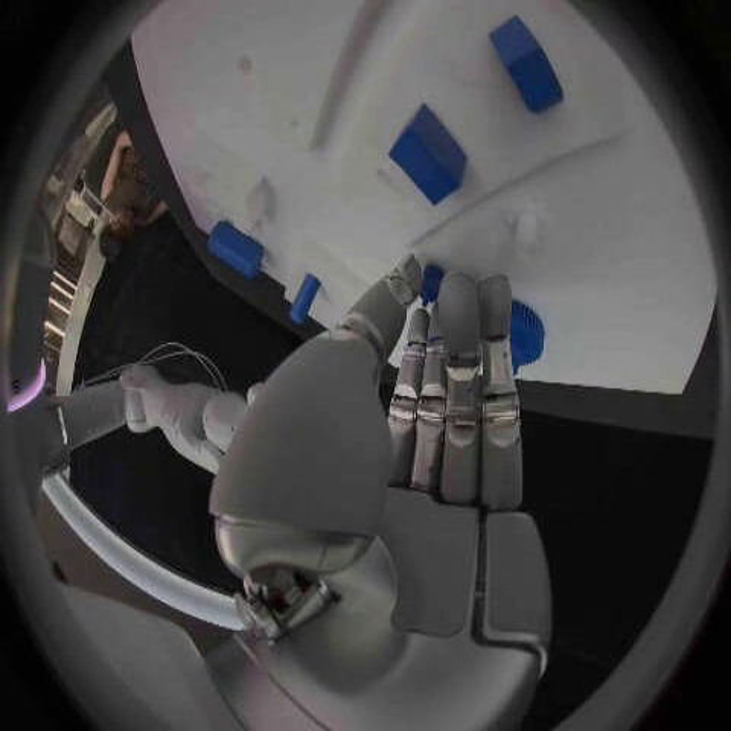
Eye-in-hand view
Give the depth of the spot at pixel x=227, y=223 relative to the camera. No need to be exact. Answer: That's 17 cm.
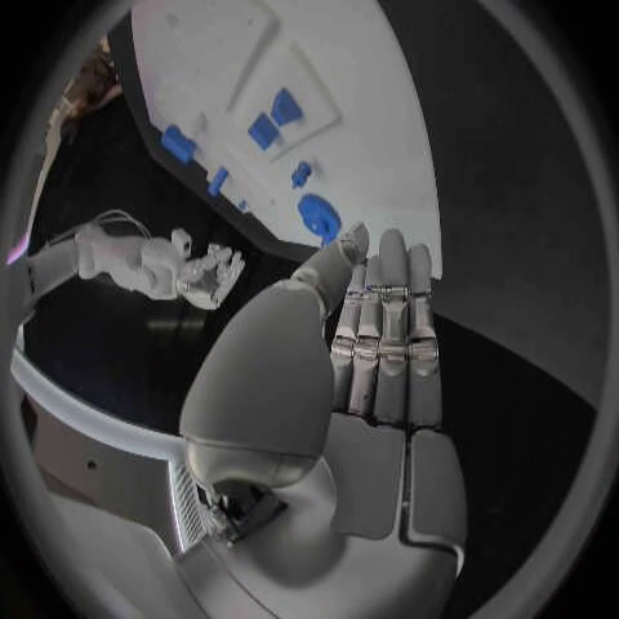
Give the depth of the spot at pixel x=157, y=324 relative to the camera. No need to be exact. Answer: That's 96 cm.
